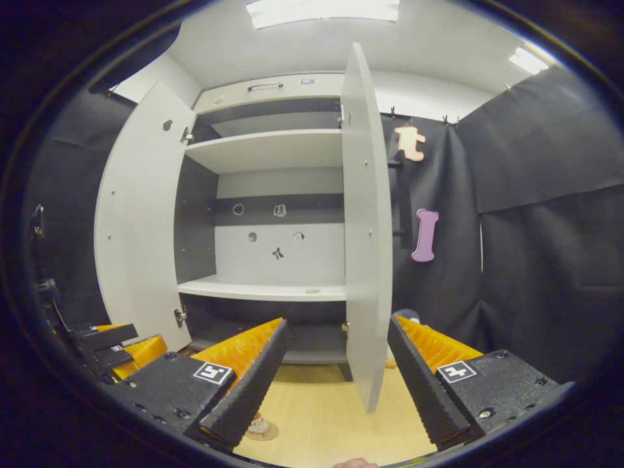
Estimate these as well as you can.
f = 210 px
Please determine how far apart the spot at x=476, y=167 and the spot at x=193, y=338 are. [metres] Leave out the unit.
1.587

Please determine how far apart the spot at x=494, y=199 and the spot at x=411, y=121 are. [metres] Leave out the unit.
0.750

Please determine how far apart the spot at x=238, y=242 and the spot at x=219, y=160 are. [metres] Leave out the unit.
0.345

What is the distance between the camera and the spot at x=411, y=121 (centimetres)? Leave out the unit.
103.0

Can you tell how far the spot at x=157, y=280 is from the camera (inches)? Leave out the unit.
16.0

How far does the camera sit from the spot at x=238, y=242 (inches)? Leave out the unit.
29.4

